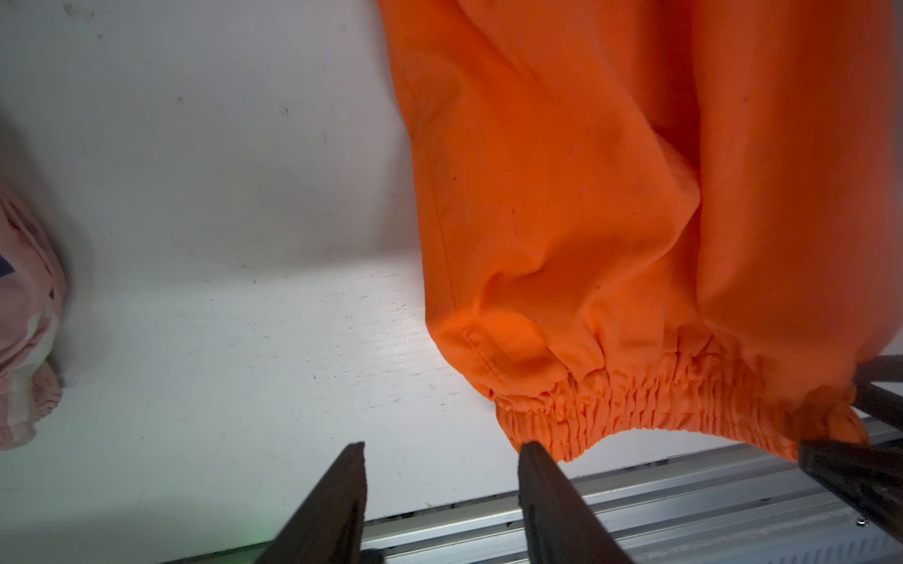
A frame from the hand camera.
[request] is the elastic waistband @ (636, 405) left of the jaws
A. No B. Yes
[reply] A
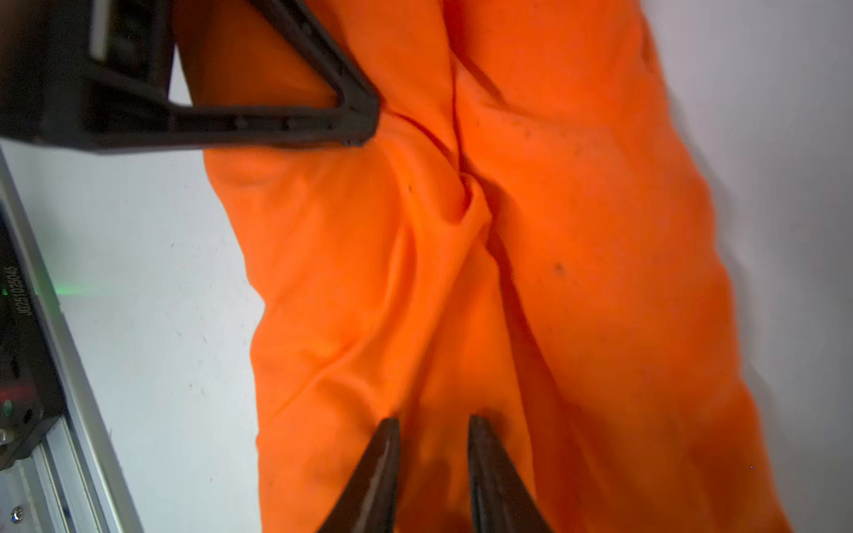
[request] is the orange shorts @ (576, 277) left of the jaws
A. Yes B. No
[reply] B
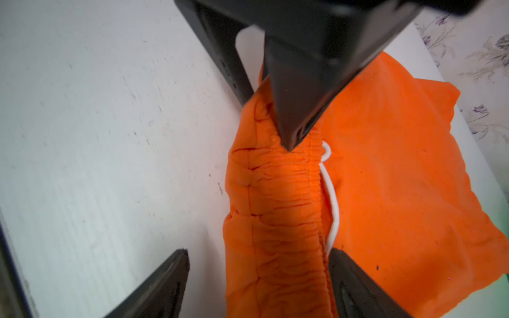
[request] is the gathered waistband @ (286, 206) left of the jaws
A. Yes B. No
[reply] B
